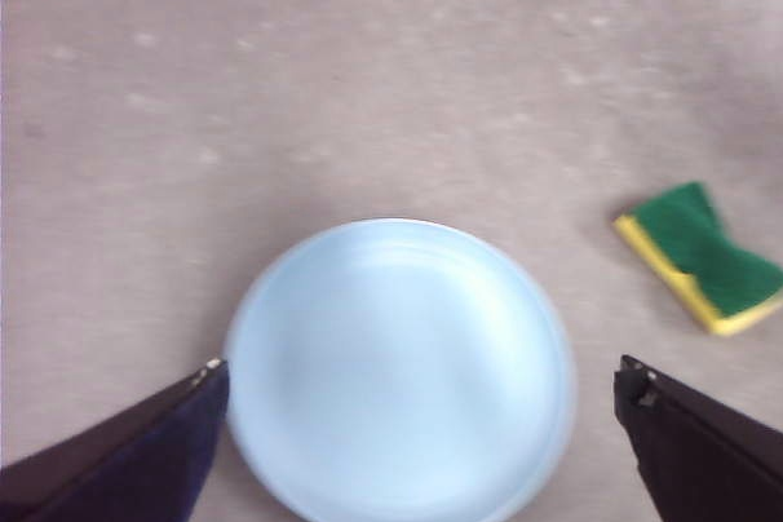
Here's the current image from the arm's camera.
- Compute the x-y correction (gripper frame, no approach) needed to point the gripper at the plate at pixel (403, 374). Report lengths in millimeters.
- left by 12mm, down by 123mm
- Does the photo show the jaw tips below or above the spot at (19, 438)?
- above
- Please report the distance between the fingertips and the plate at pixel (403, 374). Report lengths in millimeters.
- 237mm
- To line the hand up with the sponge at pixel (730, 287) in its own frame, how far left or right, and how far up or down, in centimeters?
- right by 20.4cm, down by 8.3cm
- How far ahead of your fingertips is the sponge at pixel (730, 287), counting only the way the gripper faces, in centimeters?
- 24.6cm
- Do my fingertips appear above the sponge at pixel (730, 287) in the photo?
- no
